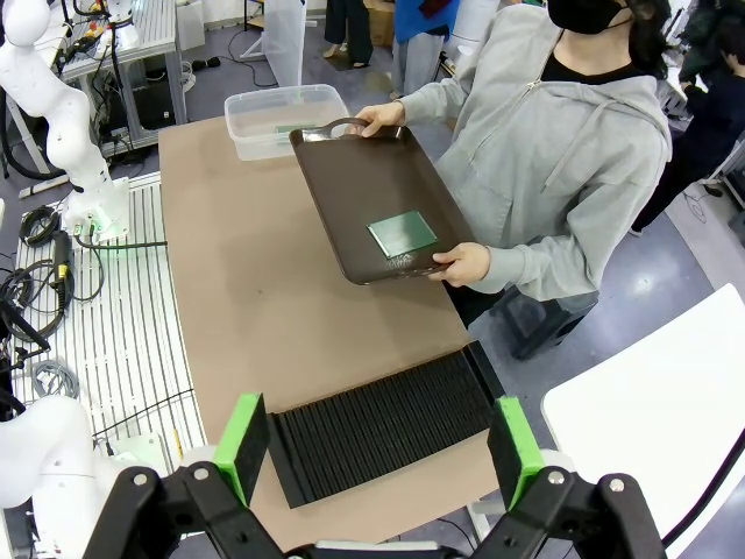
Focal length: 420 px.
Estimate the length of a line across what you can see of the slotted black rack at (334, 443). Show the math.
True size ≈ 17.3 cm
Opposite edges: (373, 382), (402, 466)
Size in pixels = √((402 - 373)² + (466 - 382)²) = 89 px
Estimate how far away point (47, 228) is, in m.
0.971
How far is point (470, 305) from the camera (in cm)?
111.0
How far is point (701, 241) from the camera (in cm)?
271.9
